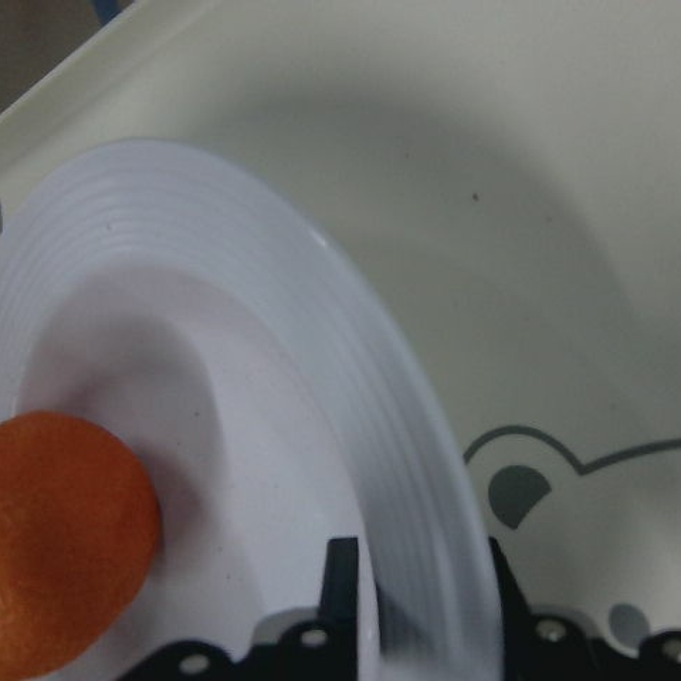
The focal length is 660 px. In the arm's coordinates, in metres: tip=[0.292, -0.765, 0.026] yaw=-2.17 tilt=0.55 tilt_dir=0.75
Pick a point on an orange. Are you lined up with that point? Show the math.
Orange: at (33, 524)
Going straight down, the gripper lands at: (443, 555)
Gap right in the picture ~ -0.085 m
Gap up in the picture ~ 0.012 m
Picture right, in the arm's axes = (cos(yaw), sin(yaw)) = (cos(-2.17), sin(-2.17)) = (-0.564, -0.826)
Picture up, in the arm's axes = (-sin(yaw), cos(yaw)) = (0.826, -0.564)
Move = gap right * picture right + gap up * picture up = -0.085 * (-0.564, -0.826) + 0.012 * (0.826, -0.564) = (0.058, 0.063) m
Goal = tip + move = (0.292, -0.765) + (0.058, 0.063) = (0.350, -0.702) m
Length of the move = sqrt(0.058**2 + 0.063**2) = 0.086 m
Lined up (within 0.02 m)? 0.086 >= 0.02, so no
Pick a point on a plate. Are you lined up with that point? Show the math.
Plate: at (158, 301)
Going straight down, the gripper lands at: (443, 555)
Gap right in the picture ~ -0.067 m
Gap up in the picture ~ 0.070 m
Picture right, in the arm's axes = (cos(yaw), sin(yaw)) = (cos(-2.17), sin(-2.17)) = (-0.564, -0.826)
Picture up, in the arm's axes = (-sin(yaw), cos(yaw)) = (0.826, -0.564)
Move = gap right * picture right + gap up * picture up = -0.067 * (-0.564, -0.826) + 0.070 * (0.826, -0.564) = (0.096, 0.016) m
Goal = tip + move = (0.292, -0.765) + (0.096, 0.016) = (0.388, -0.749) m
Length of the move = sqrt(0.096**2 + 0.016**2) = 0.097 m
Lined up (within 0.02 m)? 0.097 >= 0.02, so no
